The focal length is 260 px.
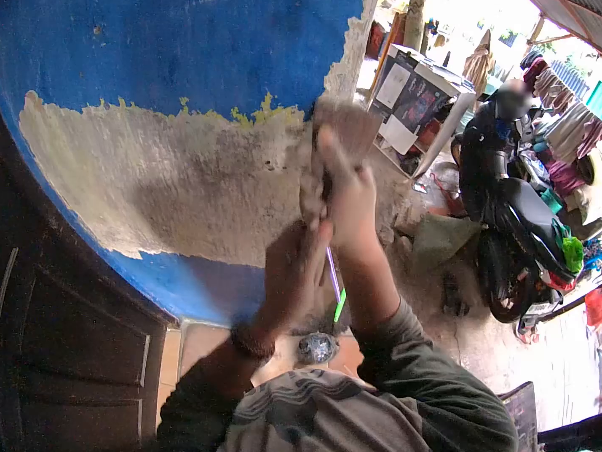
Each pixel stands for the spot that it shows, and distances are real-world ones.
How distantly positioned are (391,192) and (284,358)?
4.823ft

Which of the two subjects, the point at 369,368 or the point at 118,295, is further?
the point at 118,295

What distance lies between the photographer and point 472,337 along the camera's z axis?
1.33 m

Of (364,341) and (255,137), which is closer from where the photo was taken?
(255,137)

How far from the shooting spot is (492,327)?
1.38 metres

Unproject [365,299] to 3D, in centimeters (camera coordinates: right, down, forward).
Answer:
(7.7, 8.9, 29.9)

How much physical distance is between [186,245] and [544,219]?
1.53 metres

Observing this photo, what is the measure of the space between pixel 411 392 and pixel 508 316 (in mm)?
1759

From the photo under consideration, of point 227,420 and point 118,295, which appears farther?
point 118,295

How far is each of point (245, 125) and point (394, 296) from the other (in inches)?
10.63

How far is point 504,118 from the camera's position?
1258 mm

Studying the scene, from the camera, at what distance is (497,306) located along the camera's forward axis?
4.523ft

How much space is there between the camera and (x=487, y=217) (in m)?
1.38

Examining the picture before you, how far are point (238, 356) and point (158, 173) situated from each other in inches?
10.97

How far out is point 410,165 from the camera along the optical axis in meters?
2.02

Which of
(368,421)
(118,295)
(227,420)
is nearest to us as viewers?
(368,421)

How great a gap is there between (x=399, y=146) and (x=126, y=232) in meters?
1.90

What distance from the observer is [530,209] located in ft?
3.29

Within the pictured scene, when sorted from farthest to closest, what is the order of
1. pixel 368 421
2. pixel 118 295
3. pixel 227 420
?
pixel 118 295 > pixel 227 420 > pixel 368 421

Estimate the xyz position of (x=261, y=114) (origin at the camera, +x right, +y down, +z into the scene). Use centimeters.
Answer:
(-4.4, -11.8, 25.8)

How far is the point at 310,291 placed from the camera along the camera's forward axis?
0.828ft

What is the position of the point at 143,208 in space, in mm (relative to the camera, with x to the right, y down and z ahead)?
(-297, -31, 421)

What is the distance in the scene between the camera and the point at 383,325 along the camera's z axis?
0.989 ft
